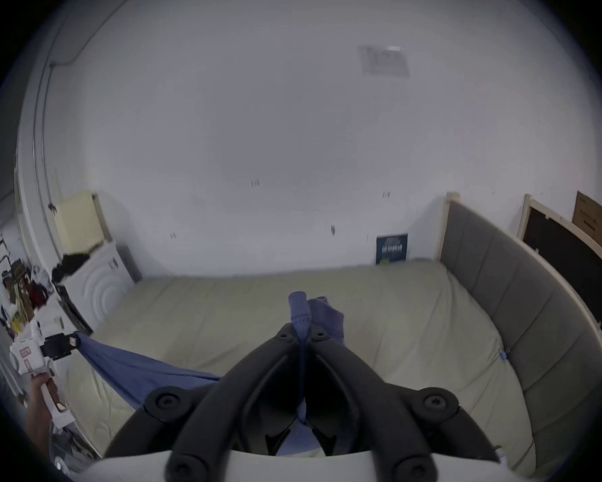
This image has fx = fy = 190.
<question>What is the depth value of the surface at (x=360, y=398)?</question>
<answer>46 mm</answer>
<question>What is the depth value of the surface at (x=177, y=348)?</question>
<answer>588 mm</answer>
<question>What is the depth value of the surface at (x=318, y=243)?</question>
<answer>974 mm</answer>
